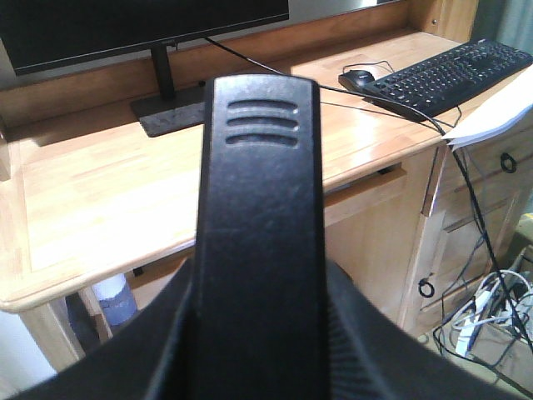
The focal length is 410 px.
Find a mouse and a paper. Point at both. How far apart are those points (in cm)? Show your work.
Mouse: pixel (354, 79), depth ≈ 91.2 cm
Paper: pixel (511, 103), depth ≈ 84.0 cm
Offset across the image ≈ 31.0 cm
Depth offset = 91.2 − 84.0 = 7.2 cm
Total distance = √(offset across the image² + depth offset²) = √(31.0² + 7.2²) = 31.8 cm
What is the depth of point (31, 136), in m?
0.84
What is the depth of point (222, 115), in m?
0.11
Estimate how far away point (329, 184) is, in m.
0.66
